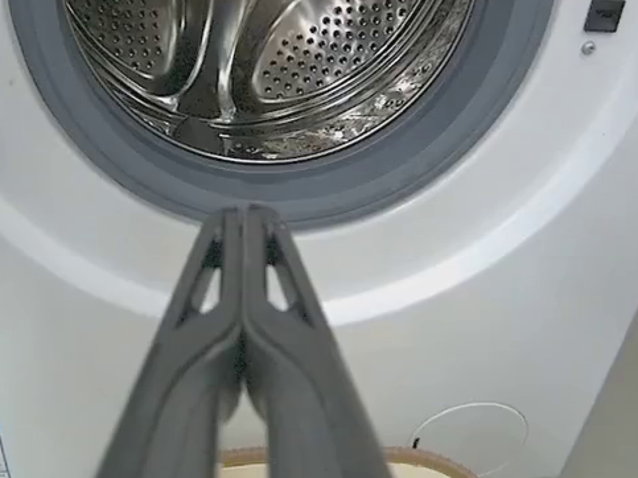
Input: How far back from the lens is the spot at pixel x=289, y=157, in inches? Leave out the unit.
Output: 19.8
Input: Find the depth of the spot at pixel x=499, y=281. Report lengths in inches. Leave out the unit.
Output: 20.2
Input: camera-to-spot at pixel x=519, y=303 minus camera-to-spot at pixel x=66, y=273, in inches? Leave out the unit.
Output: 2.9
Input: How far from the camera would you say the spot at pixel x=460, y=149 is, in inches? Leave out the unit.
Output: 18.4
Input: What depth does the camera see the spot at pixel x=48, y=9 at, in inches? Leave out the unit.
Output: 14.4
Input: The spot at pixel x=519, y=303 from the spot at pixel x=460, y=149, distance, in inches? Leave out the unit.
Output: 5.6
